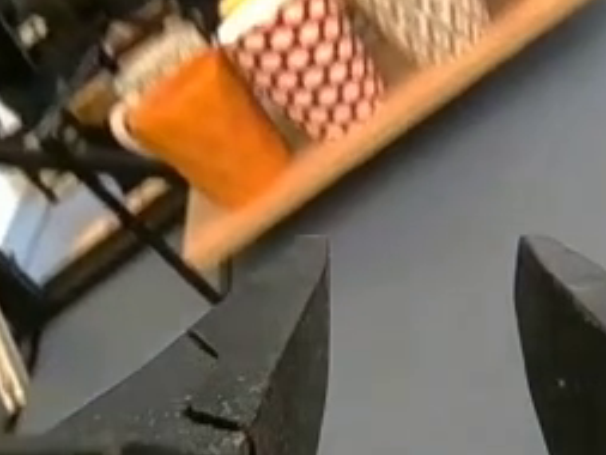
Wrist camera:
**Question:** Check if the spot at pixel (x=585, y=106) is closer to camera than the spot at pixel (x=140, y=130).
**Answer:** Yes.

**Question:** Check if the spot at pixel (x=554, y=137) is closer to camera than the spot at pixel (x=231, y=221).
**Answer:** Yes.

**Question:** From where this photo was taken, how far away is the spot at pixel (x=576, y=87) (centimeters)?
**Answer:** 58.5

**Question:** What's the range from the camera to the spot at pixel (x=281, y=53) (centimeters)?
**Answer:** 62.9

